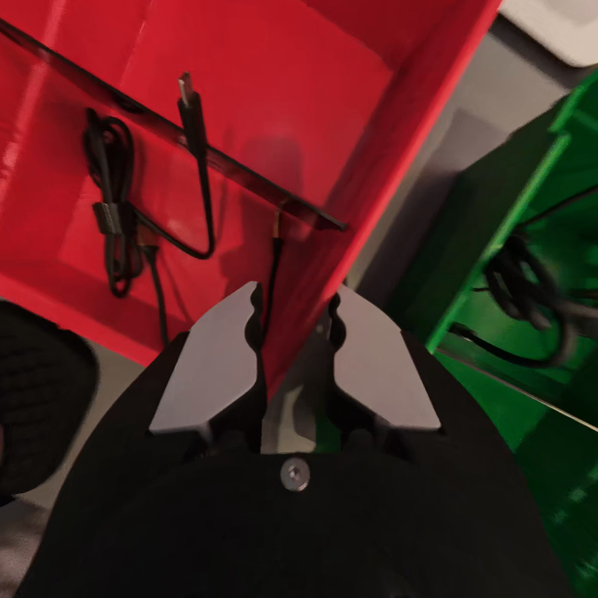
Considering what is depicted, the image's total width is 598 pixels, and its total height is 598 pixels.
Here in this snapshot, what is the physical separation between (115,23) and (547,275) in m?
0.291

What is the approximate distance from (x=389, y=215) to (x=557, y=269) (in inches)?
6.05

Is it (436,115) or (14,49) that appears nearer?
(436,115)

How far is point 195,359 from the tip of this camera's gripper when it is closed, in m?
0.076

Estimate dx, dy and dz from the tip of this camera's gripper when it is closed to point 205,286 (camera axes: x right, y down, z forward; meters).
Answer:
(-0.080, -0.004, 0.074)

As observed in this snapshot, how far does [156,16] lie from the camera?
182 millimetres

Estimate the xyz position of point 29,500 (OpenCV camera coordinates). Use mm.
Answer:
(-281, 211, 262)

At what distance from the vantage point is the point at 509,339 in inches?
8.98

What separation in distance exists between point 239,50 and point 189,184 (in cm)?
10.3

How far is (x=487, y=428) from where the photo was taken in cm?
6.2

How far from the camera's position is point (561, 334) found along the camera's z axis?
101 mm

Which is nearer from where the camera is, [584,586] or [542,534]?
[542,534]

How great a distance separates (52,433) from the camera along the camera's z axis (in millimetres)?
227

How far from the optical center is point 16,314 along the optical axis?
0.213 m

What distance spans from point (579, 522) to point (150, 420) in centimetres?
31.3

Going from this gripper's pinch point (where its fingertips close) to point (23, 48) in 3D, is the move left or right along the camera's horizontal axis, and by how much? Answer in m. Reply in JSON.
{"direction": "left", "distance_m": 0.146}

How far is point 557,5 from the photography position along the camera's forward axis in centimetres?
18.1

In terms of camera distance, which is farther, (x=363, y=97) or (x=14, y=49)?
(x=363, y=97)

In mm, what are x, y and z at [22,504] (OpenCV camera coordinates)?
(-319, 237, 290)

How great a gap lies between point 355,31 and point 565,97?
5.67 inches

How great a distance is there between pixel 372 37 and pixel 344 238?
0.538 ft

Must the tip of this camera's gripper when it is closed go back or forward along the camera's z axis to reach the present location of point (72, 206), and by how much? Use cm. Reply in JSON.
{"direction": "forward", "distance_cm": 5.5}

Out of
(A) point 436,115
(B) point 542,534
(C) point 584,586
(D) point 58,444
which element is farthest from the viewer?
(D) point 58,444

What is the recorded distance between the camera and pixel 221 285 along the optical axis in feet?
0.717

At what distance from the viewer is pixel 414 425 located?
0.063 m

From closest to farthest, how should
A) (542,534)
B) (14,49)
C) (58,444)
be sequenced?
1. (542,534)
2. (14,49)
3. (58,444)

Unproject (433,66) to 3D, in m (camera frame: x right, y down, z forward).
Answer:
(0.067, -0.115, 0.124)
